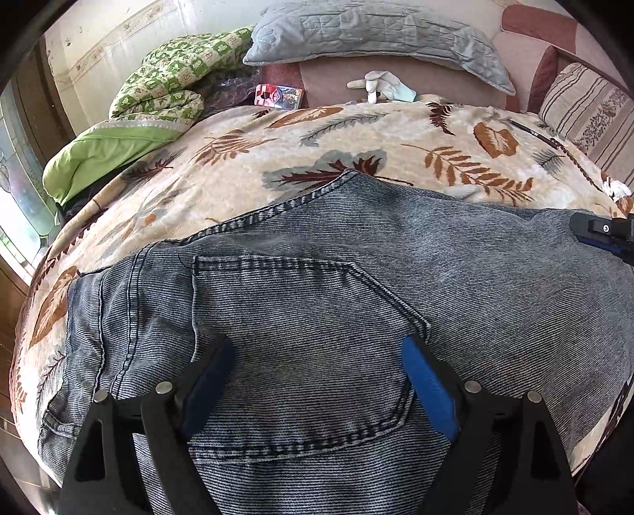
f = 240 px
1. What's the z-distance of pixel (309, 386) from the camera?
3.9 inches, roughly.
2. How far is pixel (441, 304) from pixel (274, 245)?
Roughly 4.2 inches in a straight line.
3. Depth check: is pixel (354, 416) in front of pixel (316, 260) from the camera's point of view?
yes
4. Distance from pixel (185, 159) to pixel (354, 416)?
18.0 inches or so.
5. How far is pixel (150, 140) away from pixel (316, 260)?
Best guess: 18.9 inches.
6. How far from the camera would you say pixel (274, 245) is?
About 6.0 inches from the camera.
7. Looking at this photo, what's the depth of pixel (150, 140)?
About 14.1 inches.
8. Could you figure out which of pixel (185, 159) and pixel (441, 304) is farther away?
Looks like pixel (185, 159).
